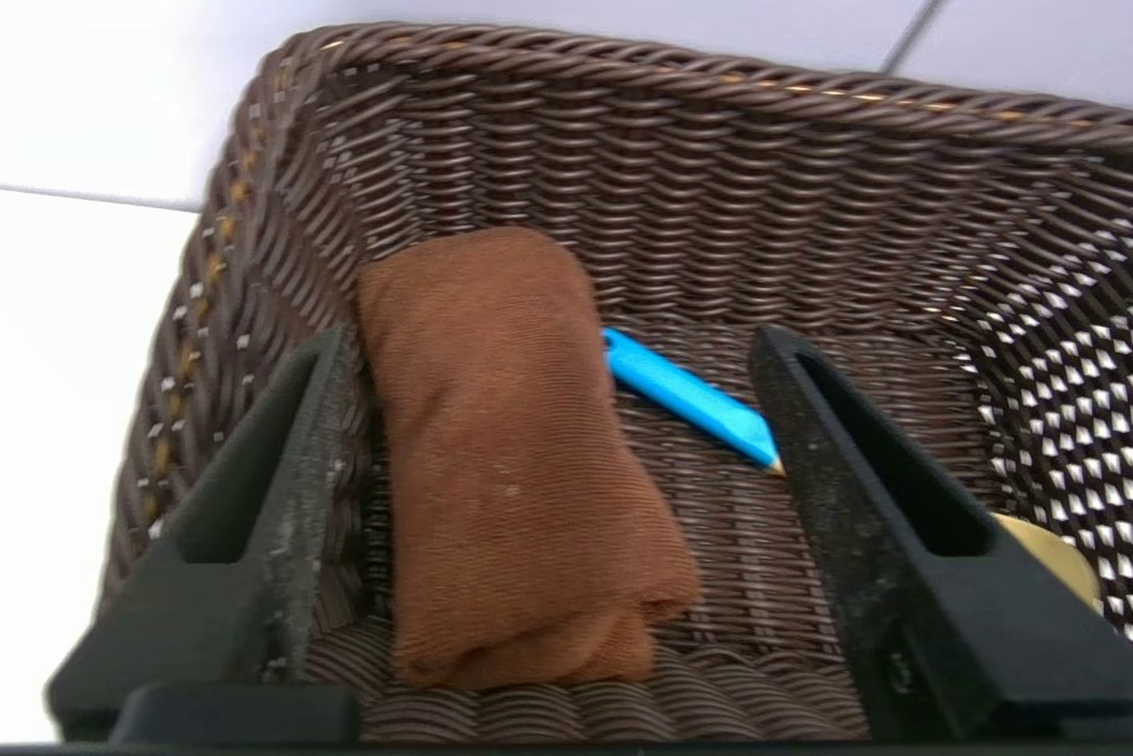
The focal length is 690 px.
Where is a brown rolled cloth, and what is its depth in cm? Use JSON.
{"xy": [506, 454], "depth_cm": 18.4}
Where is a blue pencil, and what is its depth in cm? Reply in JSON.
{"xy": [688, 397], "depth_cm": 24.7}
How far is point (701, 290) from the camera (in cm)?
26.8
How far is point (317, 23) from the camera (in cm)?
21.1
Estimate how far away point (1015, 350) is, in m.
0.255
